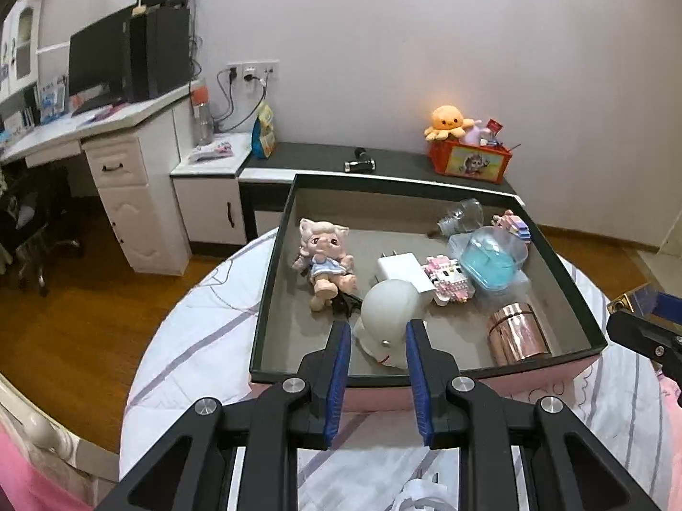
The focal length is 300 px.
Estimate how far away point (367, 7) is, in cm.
90.5
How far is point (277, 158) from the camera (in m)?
1.155
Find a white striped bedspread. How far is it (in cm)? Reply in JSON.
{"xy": [198, 355], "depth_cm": 19.9}
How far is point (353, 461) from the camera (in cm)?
16.5
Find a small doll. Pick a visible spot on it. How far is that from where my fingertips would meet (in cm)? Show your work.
Where the fingertips would meet: pixel (375, 329), depth: about 13.1 cm
Small doll: pixel (323, 258), depth: about 24.3 cm
Ahead = object depth - fingertip depth = 24.3 - 13.1 = 11.2 cm
Right of the fingertips: about -4.3 cm
Down from the fingertips: about -3.0 cm
Total distance = sqrt(ahead^2 + right^2 + down^2) = sqrt(11.2^2 + (-4.3)^2 + (-3.0)^2) = 12.4 cm
